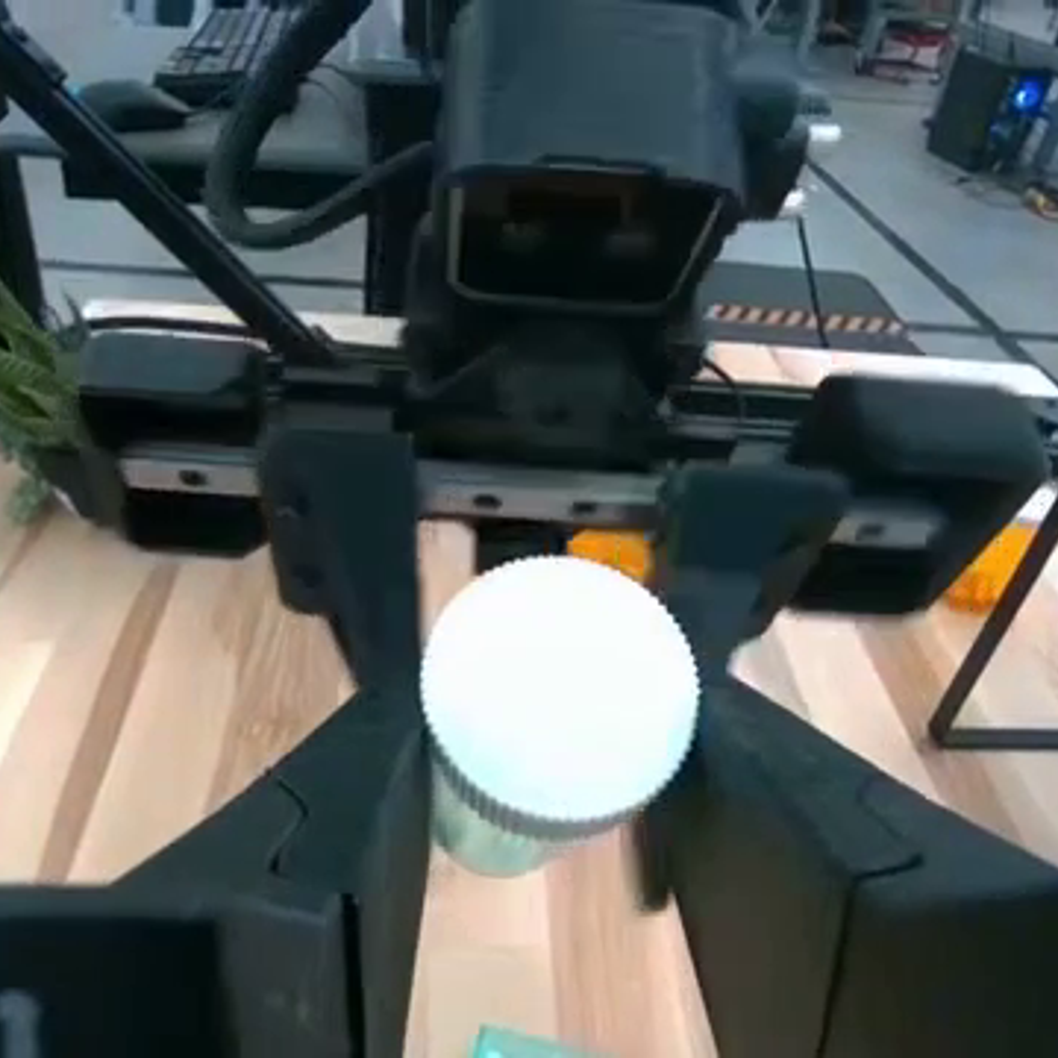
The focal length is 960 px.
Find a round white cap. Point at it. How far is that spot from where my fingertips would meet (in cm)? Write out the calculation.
Where the fingertips would meet: at (537, 696), depth ≈ 10.9 cm
Round white cap: at (559, 677), depth ≈ 8.8 cm
Ahead = object depth − fingertip depth = 8.8 − 10.9 = -2.1 cm
Right of the fingertips ≈ 0.0 cm
Down from the fingertips ≈ -0.5 cm
Straight-line distance = √(ahead² + right² + down²) = √((-2.1)² + 0.0² + (-0.5)²) = 2.2 cm
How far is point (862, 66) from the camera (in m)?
5.242
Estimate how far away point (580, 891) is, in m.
0.361
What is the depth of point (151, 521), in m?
0.210
